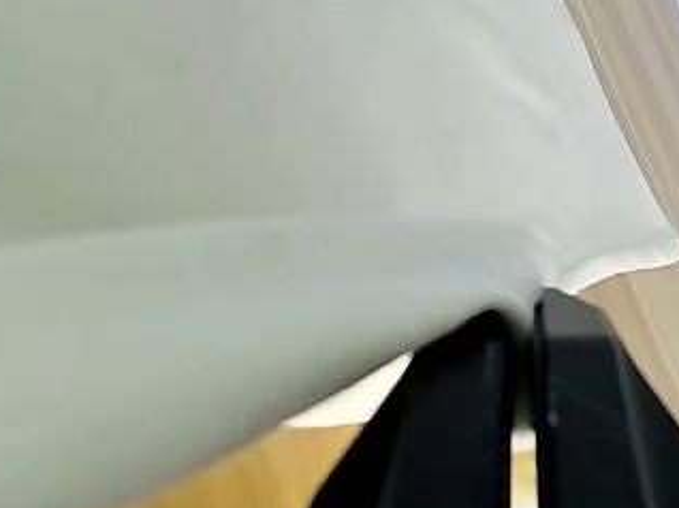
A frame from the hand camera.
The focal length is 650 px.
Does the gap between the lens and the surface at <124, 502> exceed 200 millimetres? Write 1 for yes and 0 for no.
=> 0
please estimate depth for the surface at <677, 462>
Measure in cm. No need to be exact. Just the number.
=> 6
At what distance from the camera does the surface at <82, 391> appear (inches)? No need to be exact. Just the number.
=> 4
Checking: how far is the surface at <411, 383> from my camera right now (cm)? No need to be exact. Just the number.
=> 7
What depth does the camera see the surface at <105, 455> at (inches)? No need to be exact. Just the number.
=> 4
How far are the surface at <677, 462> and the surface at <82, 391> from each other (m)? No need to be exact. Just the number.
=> 0.08
